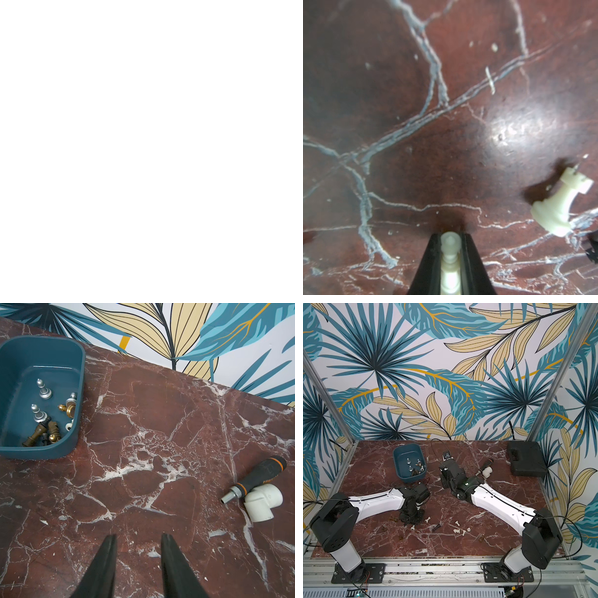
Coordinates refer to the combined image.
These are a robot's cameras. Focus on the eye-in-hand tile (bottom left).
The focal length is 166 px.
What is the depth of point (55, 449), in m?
0.264
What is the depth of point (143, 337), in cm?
42.4
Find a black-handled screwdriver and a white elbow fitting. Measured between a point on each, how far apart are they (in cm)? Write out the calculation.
Black-handled screwdriver: pixel (261, 474), depth ~ 31.1 cm
White elbow fitting: pixel (263, 503), depth ~ 28.2 cm
Difference across the image ~ 4.5 cm
Depth difference = 31.1 - 28.2 = 2.9 cm
Straight-line distance = sqrt(difference across the image**2 + depth difference**2) = sqrt(4.5**2 + 2.9**2) = 5.4 cm
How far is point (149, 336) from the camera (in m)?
0.417
